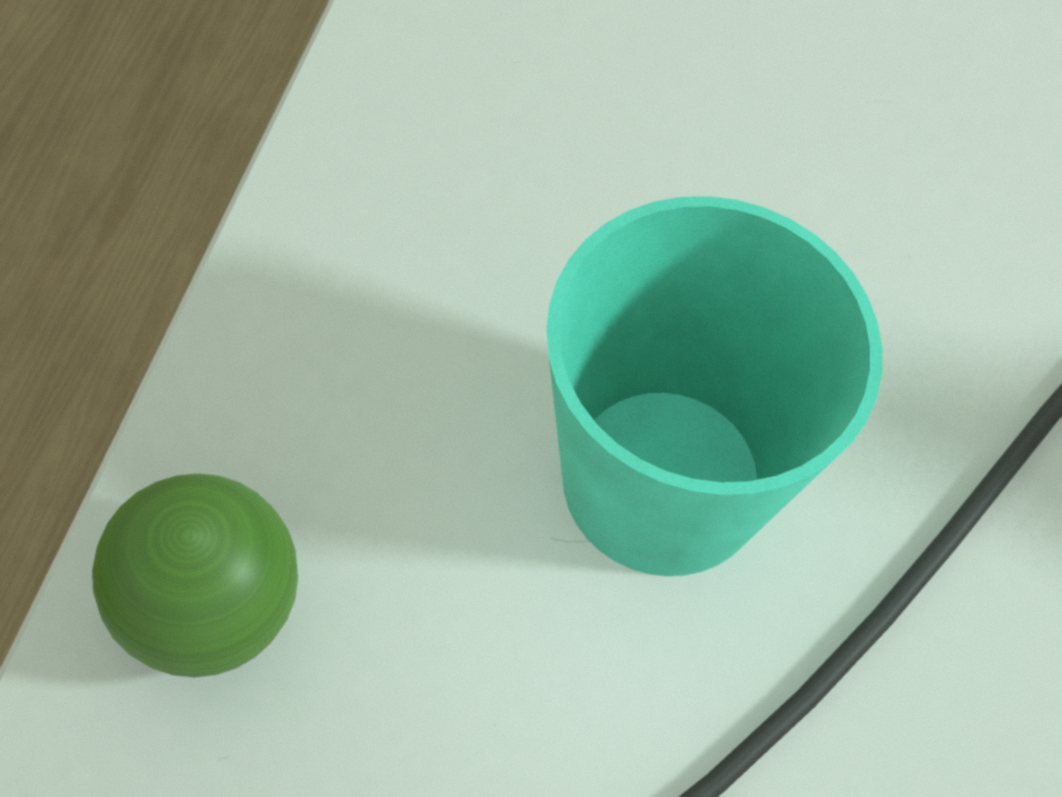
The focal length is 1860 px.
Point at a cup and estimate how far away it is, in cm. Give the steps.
Position in the image: (703, 376)
Edge pixels: (562, 488), (823, 242)
Size in pixels = sqrt((823 - 562)^2 + (488 - 242)^2) = 359 px
Physical size ≈ 9.2 cm
Depth = focal length * physical size / size in pixels = 1860 * 9.2 / 359 = 47.7 cm
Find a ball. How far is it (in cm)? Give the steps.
Position in the image: (195, 575)
Edge pixels: (122, 647), (267, 502)
Size in pixels = sqrt((267 - 122)^2 + (647 - 502)^2) = 205 px
Physical size ≈ 4.8 cm
Depth = focal length * physical size / size in pixels = 1860 * 4.8 / 205 = 43.6 cm
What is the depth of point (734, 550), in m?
0.48
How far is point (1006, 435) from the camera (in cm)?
51.9
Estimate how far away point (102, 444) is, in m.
1.48
